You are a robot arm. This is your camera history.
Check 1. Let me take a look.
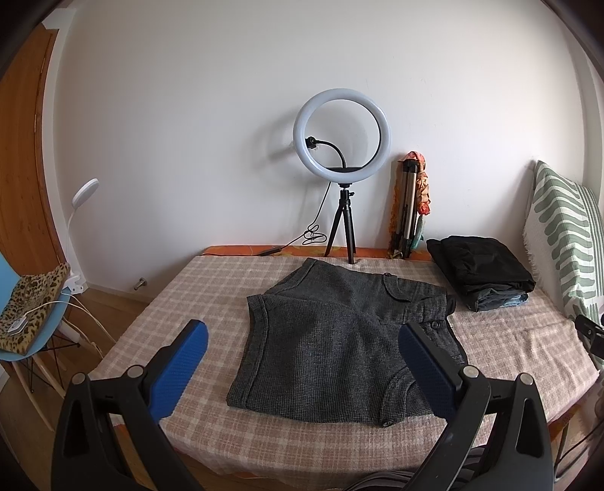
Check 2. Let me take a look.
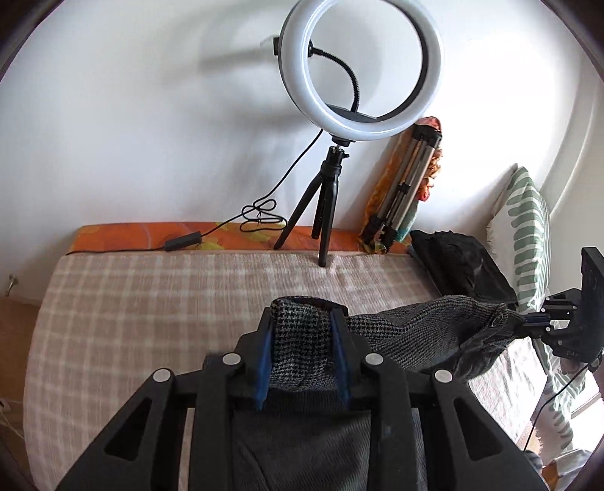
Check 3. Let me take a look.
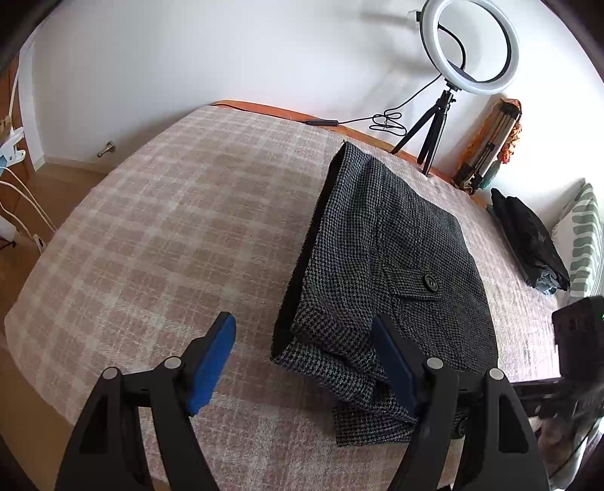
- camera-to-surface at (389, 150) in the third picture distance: 474 mm
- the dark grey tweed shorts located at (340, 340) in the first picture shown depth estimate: 355 mm
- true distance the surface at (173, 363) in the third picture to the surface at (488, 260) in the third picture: 459 mm
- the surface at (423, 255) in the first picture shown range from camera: 676 mm
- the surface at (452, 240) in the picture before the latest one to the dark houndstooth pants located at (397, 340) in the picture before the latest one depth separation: 346 mm
